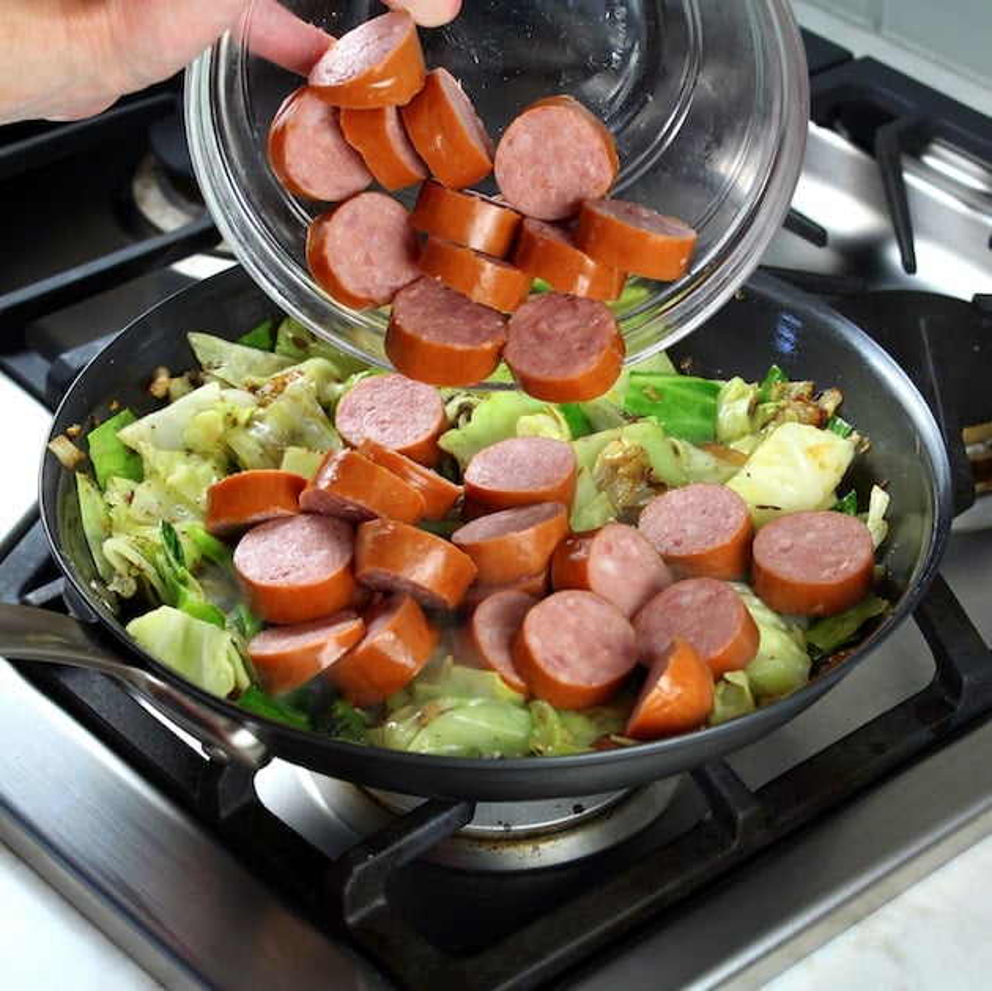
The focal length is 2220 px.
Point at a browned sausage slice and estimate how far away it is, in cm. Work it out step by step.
Pixel: (575, 649)
Opposite edges: (512, 653), (636, 645)
Apparent size = sqrt((636 - 512)**2 + (653 - 645)**2) = 124 px
Physical size ~ 3.7 cm
Depth = focal length * physical size / apparent size = 2220 * 3.7 / 124 = 66.2 cm
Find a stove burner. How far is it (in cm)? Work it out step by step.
Pixel: (481, 834)
Opposite edges: (263, 802), (654, 821)
Apparent size = sqrt((654 - 263)**2 + (821 - 802)**2) = 391 px
Physical size ~ 11.8 cm
Depth = focal length * physical size / apparent size = 2220 * 11.8 / 391 = 67.0 cm
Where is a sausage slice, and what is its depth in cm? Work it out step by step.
Pixel: (698, 624)
Opposite edges: (635, 615), (759, 634)
Apparent size = sqrt((759 - 635)**2 + (634 - 615)**2) = 125 px
Physical size ~ 3.7 cm
Depth = focal length * physical size / apparent size = 2220 * 3.7 / 125 = 65.7 cm
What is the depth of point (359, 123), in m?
0.649
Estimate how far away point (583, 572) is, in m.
0.675
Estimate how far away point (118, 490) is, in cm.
73.7
